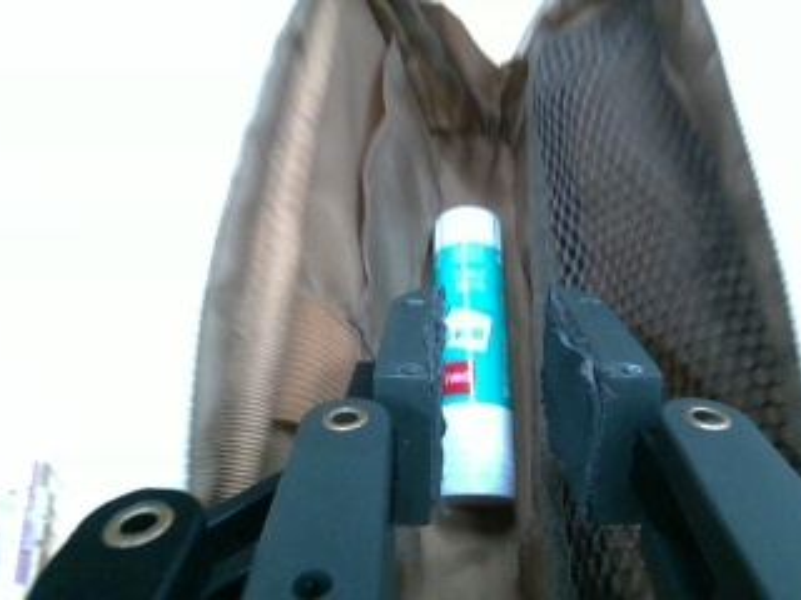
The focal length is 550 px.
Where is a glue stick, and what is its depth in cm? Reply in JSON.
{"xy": [479, 408], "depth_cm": 15.8}
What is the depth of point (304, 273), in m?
0.102
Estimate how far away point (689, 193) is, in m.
0.121
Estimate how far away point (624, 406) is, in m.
0.076
